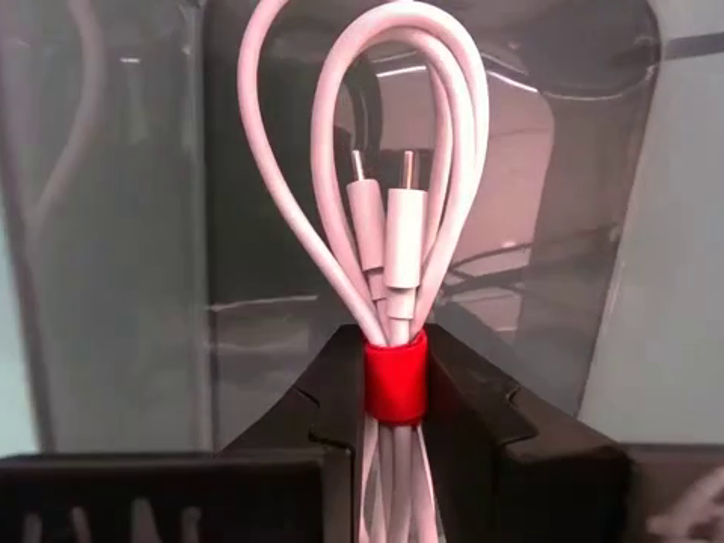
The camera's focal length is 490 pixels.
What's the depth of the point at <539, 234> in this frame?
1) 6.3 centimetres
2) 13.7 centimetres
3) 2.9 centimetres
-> 2
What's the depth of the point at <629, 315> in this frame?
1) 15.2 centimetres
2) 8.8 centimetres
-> 1
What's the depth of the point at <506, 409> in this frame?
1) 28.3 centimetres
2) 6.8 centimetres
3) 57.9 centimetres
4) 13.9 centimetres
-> 2
